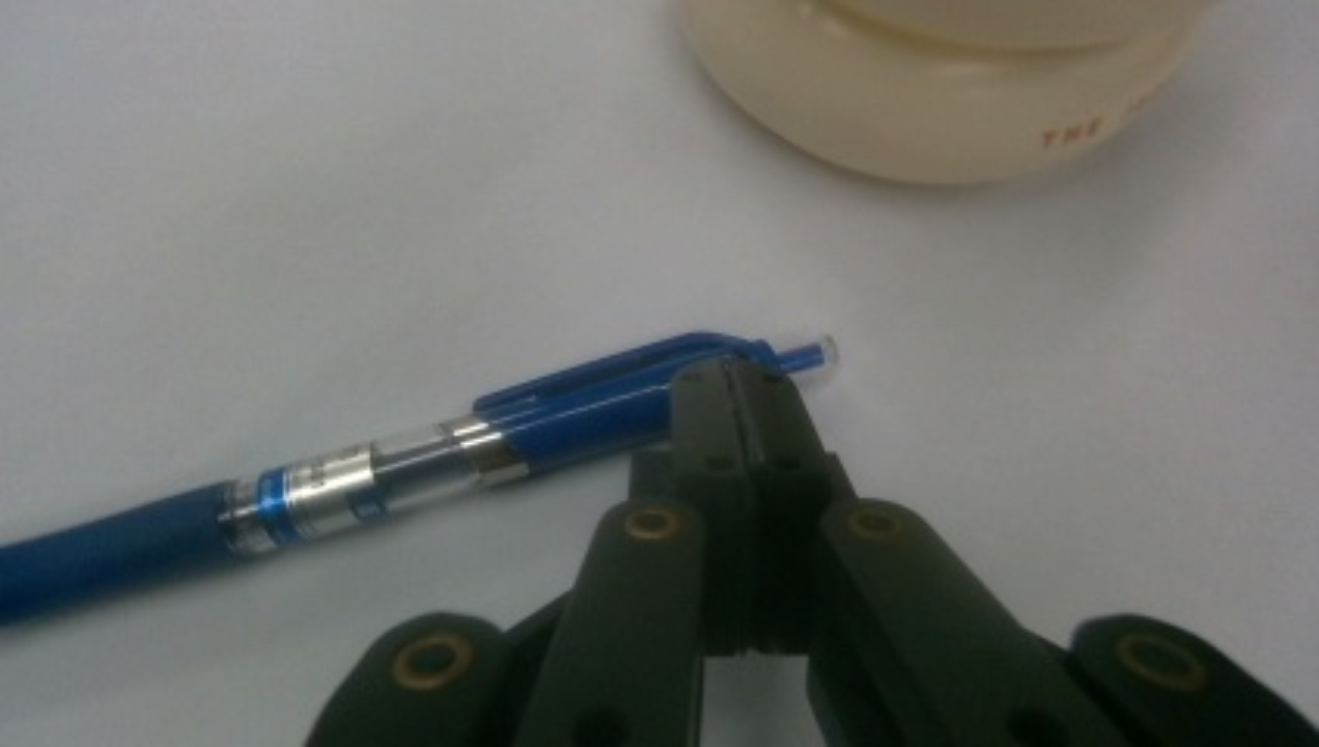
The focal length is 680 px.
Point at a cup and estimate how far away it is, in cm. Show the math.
Position in the image: (950, 94)
Edge pixels: (726, 93), (1152, 93)
Apparent span = 1152 - 726 = 426 px
Actual span ≈ 7.4 cm
Depth = focal length * actual span / apparent span = 680 * 7.4 / 426 = 11.8 cm
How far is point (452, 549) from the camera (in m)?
0.106
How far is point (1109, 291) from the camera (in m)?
0.128
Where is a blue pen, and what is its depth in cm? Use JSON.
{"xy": [387, 468], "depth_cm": 10.6}
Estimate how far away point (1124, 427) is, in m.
0.118
